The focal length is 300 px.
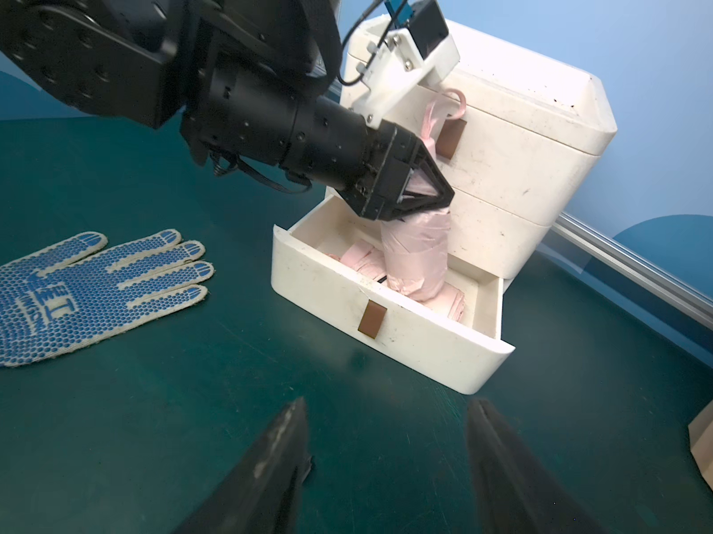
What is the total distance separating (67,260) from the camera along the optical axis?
348mm

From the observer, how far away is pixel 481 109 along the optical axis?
0.869ft

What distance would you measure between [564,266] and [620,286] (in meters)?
0.091

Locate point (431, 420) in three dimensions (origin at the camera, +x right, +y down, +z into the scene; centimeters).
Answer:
(7.6, 14.3, 30.0)

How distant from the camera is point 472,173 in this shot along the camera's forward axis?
299 millimetres

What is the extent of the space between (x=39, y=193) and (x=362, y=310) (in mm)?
442

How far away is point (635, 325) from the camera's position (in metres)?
0.483

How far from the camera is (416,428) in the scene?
0.959 feet

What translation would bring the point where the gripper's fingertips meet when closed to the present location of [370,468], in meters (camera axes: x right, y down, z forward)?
(0.005, 0.114, 0.167)

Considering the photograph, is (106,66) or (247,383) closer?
(106,66)

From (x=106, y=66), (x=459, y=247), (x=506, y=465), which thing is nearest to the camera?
(x=506, y=465)

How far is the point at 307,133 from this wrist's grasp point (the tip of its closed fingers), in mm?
173

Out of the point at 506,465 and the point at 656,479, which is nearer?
the point at 506,465

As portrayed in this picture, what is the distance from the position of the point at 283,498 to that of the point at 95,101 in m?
0.214

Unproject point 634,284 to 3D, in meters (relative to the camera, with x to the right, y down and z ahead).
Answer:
(0.479, 0.028, 0.480)

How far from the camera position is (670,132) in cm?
38.5

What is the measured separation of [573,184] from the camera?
0.266 m

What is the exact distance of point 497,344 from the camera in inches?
10.97

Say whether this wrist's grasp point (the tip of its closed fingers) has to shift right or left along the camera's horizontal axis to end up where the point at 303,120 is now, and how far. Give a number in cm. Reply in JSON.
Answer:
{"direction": "left", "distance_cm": 4.3}

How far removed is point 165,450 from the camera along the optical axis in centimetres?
24.8

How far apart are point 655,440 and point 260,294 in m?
0.493

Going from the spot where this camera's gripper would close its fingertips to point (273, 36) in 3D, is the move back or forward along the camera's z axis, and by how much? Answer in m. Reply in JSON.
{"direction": "forward", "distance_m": 0.072}

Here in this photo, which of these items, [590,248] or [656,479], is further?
[590,248]

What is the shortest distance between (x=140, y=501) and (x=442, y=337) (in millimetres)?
255

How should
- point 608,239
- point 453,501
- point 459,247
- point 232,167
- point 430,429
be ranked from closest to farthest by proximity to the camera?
point 232,167
point 453,501
point 430,429
point 459,247
point 608,239

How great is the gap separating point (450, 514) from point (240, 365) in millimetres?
223

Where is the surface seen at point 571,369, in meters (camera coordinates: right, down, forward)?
(0.288, 0.127, 0.384)
